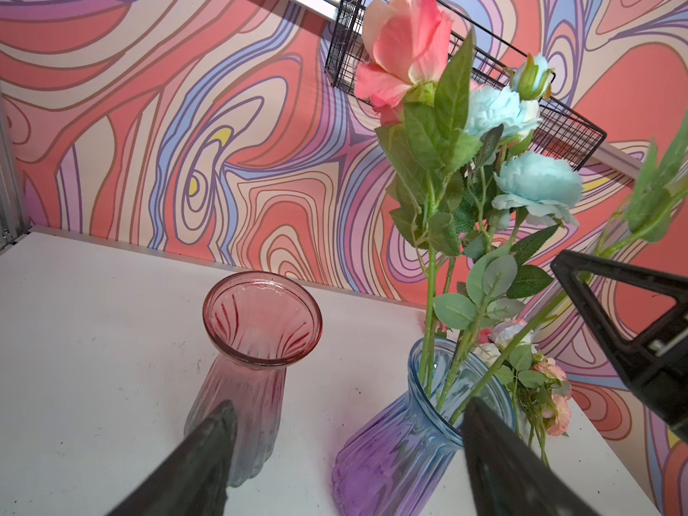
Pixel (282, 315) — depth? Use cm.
About 28.6 cm from the camera.
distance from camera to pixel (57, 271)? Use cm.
I'd say 44.8 cm.
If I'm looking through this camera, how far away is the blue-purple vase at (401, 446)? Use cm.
The blue-purple vase at (401, 446) sits about 27.9 cm away.
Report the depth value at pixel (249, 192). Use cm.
Approximately 55.1 cm.
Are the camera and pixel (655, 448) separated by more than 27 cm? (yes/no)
yes
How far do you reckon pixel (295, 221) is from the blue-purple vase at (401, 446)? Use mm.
Somewhere around 427 mm.
